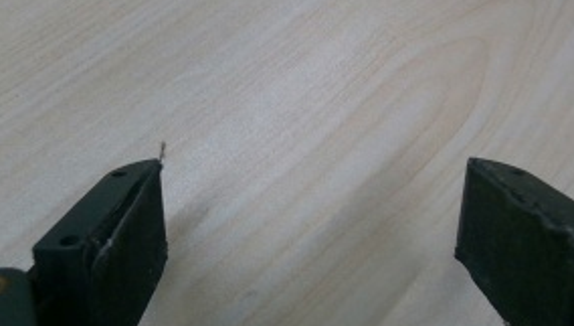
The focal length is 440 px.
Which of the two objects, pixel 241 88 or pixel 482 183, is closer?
pixel 482 183

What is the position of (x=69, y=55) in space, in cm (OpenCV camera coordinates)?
(-6.5, -3.2, 12.8)

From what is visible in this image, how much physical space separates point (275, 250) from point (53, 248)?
2.45 inches

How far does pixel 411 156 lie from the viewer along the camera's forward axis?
0.126m

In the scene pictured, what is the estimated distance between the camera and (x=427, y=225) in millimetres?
119

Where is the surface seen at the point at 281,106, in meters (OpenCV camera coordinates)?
(-0.002, -0.017, 0.128)

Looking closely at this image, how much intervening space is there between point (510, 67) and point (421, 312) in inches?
3.29

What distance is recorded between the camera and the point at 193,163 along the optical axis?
0.393 feet

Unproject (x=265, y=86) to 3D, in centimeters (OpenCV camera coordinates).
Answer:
(-0.6, -2.3, 13.0)

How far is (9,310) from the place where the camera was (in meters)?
0.054

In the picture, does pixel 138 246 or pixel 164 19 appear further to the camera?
pixel 164 19

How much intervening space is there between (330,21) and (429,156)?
2.11 inches

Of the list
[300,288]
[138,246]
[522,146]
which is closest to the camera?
[138,246]

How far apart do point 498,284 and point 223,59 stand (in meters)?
0.094

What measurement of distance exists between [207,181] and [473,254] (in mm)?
67

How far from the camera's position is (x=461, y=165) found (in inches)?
5.00

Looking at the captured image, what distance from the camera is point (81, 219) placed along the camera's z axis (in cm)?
6.6

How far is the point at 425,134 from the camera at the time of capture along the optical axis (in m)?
0.129

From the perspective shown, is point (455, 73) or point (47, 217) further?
point (455, 73)

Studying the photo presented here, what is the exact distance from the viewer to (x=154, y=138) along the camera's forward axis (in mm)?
121

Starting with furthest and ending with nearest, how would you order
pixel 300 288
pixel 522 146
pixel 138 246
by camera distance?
pixel 522 146, pixel 300 288, pixel 138 246

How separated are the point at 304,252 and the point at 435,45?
8.0 cm

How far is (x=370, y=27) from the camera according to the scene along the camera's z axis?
0.142 m
